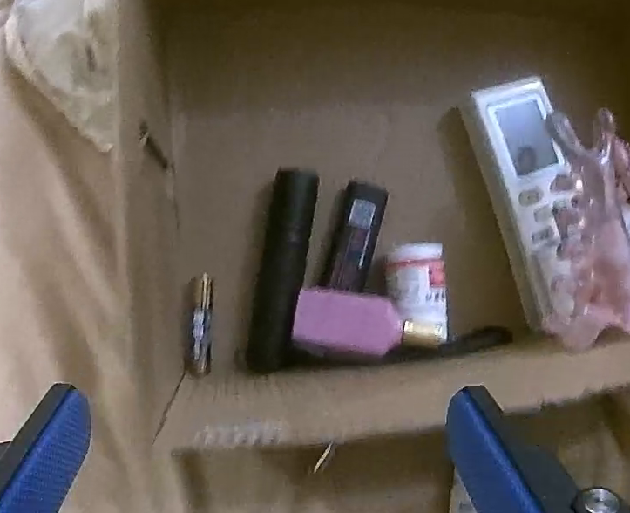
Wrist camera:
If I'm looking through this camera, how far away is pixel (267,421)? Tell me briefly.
About 15.1 centimetres from the camera.
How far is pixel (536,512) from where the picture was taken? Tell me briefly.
Maybe 7.3 centimetres.
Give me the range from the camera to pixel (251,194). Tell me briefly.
Roughly 24.2 centimetres from the viewpoint.
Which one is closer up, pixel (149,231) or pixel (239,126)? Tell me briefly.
That's pixel (149,231).
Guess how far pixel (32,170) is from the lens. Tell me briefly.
25.7 centimetres, roughly.
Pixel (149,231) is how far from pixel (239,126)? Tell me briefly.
Approximately 9.5 centimetres.
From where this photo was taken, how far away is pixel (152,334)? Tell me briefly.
Maybe 15.9 centimetres.
